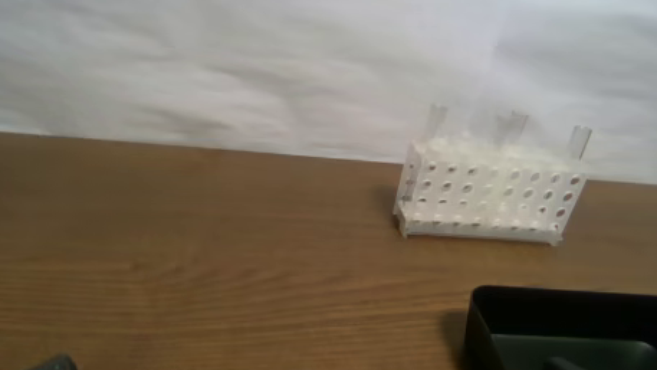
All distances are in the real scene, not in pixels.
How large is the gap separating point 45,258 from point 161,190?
0.151 m

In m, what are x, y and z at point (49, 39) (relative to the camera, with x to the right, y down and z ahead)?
(-0.334, -0.174, 0.548)

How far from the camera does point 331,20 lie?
0.575 metres

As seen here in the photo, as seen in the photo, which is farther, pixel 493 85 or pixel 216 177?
pixel 493 85

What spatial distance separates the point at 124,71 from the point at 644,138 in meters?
0.725

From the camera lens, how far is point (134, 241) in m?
0.414

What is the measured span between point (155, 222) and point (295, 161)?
0.225m

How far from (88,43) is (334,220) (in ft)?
1.199

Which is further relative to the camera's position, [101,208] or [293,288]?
[101,208]

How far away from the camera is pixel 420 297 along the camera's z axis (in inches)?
15.78

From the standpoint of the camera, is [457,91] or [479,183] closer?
[479,183]

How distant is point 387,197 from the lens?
56.2 cm

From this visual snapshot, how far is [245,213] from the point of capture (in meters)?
0.484

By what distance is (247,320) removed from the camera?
0.345 m

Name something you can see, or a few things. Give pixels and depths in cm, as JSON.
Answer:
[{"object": "white backdrop", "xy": [213, 41], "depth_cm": 57.0}, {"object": "tray", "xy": [601, 346], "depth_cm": 37.7}, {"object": "rack", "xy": [485, 190], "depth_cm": 48.4}]

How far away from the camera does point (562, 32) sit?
0.613m

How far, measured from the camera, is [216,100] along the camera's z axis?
1.975 ft

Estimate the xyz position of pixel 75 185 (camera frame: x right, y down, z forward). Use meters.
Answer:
(-0.273, 0.000, 0.487)
